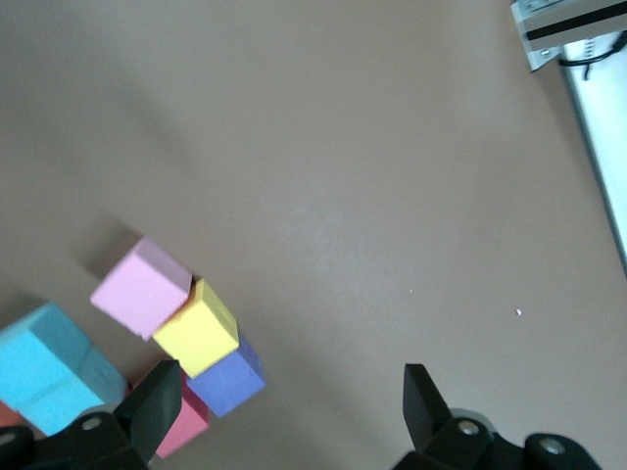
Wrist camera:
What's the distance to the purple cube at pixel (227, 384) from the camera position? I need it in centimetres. It's 39.8 cm away.
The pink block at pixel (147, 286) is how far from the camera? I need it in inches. I'd estimate 13.3 in.
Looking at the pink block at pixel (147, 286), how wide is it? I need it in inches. roughly 2.5 in
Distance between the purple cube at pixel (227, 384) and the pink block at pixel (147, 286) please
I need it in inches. Roughly 5.4 in in a straight line.
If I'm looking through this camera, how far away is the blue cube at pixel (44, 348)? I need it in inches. The blue cube at pixel (44, 348) sits about 13.2 in away.
